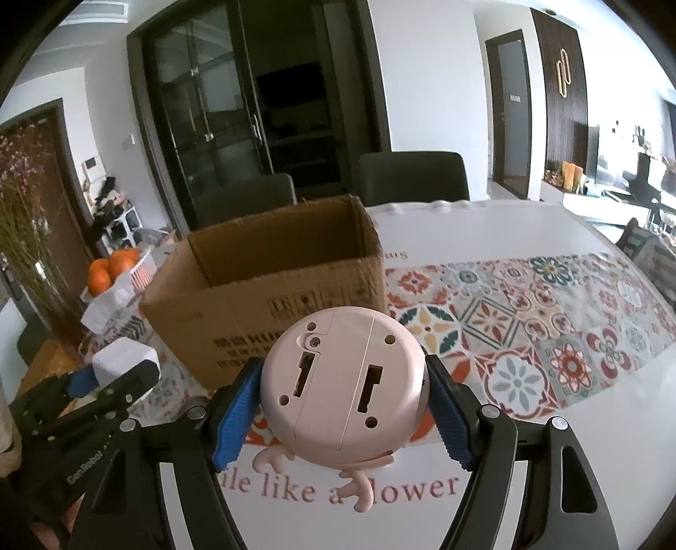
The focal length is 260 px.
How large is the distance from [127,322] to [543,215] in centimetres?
97.0

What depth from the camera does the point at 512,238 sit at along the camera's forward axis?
45.8 centimetres

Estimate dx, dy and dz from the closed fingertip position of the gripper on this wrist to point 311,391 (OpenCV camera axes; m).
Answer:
(-0.012, 0.001, -0.038)

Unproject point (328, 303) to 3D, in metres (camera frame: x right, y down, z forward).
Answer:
(-0.010, 0.010, 0.206)

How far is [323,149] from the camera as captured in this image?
1507 millimetres

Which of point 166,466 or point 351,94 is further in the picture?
point 351,94

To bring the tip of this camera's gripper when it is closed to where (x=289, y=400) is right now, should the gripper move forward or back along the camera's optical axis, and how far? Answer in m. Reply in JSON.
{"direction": "back", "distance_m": 0.040}

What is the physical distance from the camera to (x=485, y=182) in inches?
53.44

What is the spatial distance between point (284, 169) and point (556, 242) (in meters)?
1.600

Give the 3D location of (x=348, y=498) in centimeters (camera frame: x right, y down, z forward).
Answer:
(0.6, 18.2, 17.7)

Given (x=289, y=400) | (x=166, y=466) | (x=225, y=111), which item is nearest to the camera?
(x=289, y=400)

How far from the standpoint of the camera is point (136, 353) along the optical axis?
13.8cm

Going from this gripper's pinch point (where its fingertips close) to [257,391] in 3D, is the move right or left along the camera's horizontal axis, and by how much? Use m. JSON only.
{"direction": "left", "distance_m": 0.037}

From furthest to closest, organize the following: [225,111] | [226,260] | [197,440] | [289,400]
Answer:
[225,111] → [226,260] → [289,400] → [197,440]

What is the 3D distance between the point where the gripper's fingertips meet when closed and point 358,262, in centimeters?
8.1

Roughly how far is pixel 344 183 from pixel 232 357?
1.612 meters

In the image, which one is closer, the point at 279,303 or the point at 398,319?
the point at 279,303

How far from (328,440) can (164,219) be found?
6.735 ft

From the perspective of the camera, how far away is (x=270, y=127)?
1384 millimetres

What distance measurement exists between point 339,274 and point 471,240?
393mm

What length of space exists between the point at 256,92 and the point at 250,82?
0.260ft

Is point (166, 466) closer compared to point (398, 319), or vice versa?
point (166, 466)

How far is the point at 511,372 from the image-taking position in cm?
24.4

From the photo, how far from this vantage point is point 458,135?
1185 millimetres

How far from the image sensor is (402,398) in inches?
3.40

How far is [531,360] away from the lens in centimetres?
24.7

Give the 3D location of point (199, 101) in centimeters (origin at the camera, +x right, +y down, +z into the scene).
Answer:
(-91.2, -121.3, 114.4)
